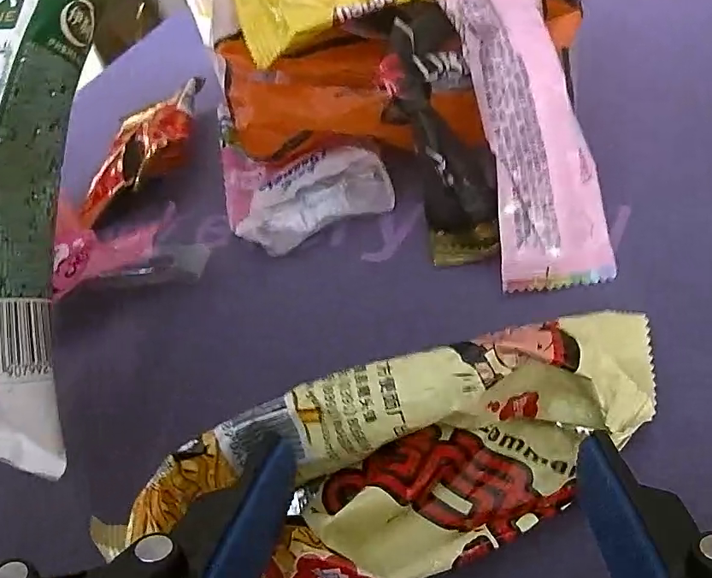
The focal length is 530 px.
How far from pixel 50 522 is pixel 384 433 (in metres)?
0.13

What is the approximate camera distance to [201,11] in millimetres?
351

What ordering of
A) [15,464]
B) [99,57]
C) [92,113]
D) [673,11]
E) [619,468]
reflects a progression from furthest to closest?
1. [99,57]
2. [92,113]
3. [673,11]
4. [15,464]
5. [619,468]

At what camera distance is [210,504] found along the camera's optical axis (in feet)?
0.29

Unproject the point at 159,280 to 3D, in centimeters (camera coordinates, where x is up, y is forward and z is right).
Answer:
(0.4, 20.4, -8.0)

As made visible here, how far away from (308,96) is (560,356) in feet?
0.43

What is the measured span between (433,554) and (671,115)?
0.20 metres

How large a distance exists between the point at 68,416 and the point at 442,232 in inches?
5.95

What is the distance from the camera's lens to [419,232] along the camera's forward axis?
0.594 ft

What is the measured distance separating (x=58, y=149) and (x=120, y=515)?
0.11m

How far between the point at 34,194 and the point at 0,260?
0.82 inches

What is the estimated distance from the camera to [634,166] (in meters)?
0.18

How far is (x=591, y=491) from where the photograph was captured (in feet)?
0.30

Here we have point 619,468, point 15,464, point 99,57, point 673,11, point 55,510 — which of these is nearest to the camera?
point 619,468

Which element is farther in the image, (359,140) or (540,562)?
(359,140)

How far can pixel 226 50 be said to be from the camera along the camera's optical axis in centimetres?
18.2

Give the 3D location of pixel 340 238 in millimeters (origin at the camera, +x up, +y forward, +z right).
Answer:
(18, 190, -6)

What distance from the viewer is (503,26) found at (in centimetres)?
14.7

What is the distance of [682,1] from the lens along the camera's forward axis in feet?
0.87

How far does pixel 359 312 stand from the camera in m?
0.17

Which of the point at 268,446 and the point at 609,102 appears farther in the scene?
the point at 609,102

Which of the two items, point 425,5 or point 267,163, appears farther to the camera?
point 267,163

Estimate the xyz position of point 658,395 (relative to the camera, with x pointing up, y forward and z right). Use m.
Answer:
(-0.028, 0.121, 0.079)
